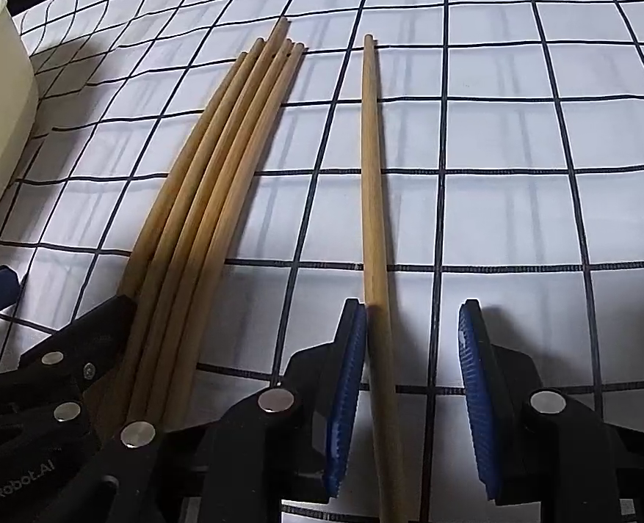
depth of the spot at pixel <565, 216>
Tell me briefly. The depth is 131mm.
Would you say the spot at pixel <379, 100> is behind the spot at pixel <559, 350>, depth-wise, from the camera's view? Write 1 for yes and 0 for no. 1
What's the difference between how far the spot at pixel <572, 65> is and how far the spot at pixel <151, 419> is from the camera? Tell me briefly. The spot at pixel <572, 65> is farther by 29mm.
